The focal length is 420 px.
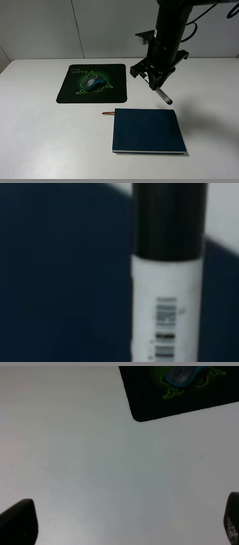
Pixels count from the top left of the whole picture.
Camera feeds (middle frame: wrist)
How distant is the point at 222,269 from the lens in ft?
0.679

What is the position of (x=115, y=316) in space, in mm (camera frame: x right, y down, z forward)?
(-2, 22, 213)

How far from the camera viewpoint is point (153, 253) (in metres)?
0.088

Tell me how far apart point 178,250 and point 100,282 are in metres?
0.124

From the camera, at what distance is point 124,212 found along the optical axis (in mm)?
201

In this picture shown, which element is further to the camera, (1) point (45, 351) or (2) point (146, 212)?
(1) point (45, 351)

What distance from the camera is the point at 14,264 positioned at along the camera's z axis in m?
0.208

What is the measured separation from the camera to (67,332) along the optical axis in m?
0.217

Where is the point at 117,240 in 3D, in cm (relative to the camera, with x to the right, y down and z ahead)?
(-0.1, -1.6, 20.3)

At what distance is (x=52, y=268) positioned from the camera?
208 millimetres

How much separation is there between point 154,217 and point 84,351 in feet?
0.481

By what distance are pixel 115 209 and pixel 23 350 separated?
88mm

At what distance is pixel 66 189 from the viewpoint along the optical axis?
19.9 cm

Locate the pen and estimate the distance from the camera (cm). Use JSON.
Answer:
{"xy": [164, 345], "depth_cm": 9.2}

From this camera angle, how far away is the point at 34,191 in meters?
0.199

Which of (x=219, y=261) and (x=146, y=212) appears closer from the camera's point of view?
(x=146, y=212)

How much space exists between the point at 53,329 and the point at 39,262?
0.036m

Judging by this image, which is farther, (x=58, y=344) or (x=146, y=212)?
(x=58, y=344)
